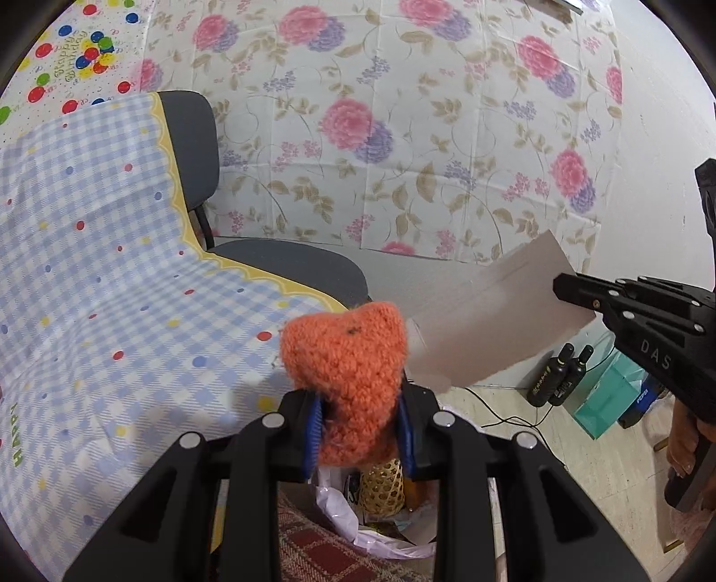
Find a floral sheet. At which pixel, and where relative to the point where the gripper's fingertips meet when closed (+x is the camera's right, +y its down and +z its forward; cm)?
[403,134], offset (9.2, -36.5, 33.7)

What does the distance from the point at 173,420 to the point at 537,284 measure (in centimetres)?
29.3

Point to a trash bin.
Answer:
(381,533)

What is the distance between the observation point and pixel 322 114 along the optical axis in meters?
0.464

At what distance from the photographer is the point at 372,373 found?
0.287 ft

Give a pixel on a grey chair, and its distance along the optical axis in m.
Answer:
[287, 264], 0.396 m

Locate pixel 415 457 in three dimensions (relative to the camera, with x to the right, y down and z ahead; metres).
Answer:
(0.016, 0.043, 0.066)

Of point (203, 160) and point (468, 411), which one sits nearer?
point (203, 160)

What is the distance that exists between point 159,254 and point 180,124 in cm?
25.8

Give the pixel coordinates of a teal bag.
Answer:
[613, 403]

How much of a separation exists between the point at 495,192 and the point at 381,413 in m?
0.564

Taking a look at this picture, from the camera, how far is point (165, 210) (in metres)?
0.391

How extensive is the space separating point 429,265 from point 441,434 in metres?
0.573

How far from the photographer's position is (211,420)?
186 mm

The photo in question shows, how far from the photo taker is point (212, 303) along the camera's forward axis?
0.317 m

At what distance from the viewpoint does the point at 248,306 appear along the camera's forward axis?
310 mm

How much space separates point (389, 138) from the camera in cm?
47.6

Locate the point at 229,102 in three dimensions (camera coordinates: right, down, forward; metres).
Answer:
(-0.292, -0.456, 0.457)

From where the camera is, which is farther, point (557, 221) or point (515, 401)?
point (515, 401)

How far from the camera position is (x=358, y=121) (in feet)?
1.525

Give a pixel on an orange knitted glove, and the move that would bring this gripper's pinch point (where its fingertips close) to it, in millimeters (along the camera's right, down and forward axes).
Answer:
[347, 358], offset (-3, -17, -44)

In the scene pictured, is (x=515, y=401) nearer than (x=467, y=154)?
No

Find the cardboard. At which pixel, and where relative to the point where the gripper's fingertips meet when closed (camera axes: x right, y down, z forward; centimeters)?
[488, 323], offset (9.8, -1.9, 5.8)
